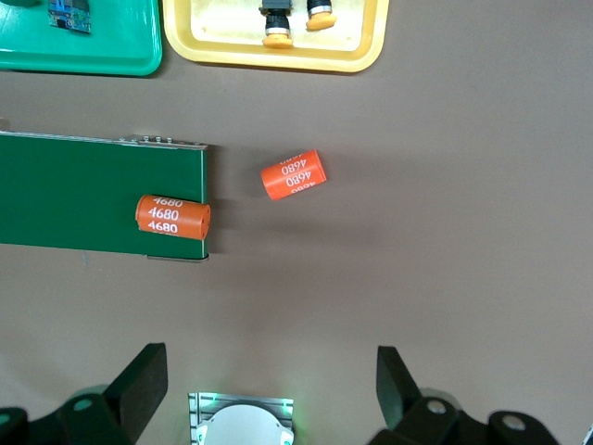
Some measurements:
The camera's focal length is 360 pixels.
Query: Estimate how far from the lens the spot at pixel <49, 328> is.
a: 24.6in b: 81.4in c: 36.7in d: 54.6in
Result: a
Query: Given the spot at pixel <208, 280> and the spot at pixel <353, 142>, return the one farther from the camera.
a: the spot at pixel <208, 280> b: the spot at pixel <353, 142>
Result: a
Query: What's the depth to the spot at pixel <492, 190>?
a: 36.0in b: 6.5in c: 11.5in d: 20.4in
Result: d
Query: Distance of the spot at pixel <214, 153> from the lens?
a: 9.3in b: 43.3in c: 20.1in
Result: c
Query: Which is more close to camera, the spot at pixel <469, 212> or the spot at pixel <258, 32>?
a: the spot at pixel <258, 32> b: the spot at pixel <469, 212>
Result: a
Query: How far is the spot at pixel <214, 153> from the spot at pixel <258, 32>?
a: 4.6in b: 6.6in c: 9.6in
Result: b
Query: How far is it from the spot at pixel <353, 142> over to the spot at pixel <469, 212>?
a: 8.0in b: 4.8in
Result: a
